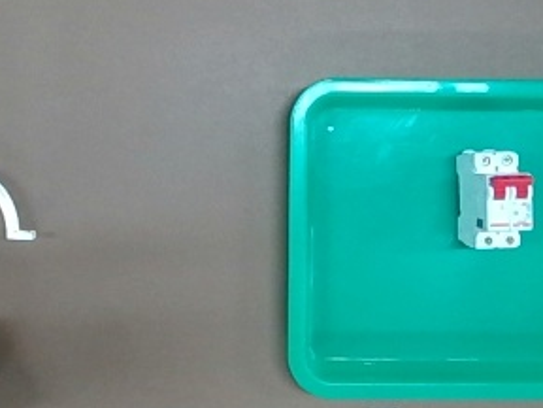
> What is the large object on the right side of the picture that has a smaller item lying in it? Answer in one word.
Tray
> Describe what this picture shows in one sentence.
A white electrical switch with a red lever sits in a green tray on a greyish-brown surface, with part of a curved white object at the left edge.
> How far back from the lens is the point at (295, 19) (centimetres)?
61.7 centimeters
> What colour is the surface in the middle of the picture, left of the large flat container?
The surface is greyish brown.
> How much distance separates the camera from the green tray at (317, 252) (centimetres)?
63.6 centimeters
> So how far away from us is the point at (257, 195) in this picture (centimetres)?
62.6 centimeters
> Depth estimate for the point at (308, 46), please. I need it in centimetres.
62.0 centimeters
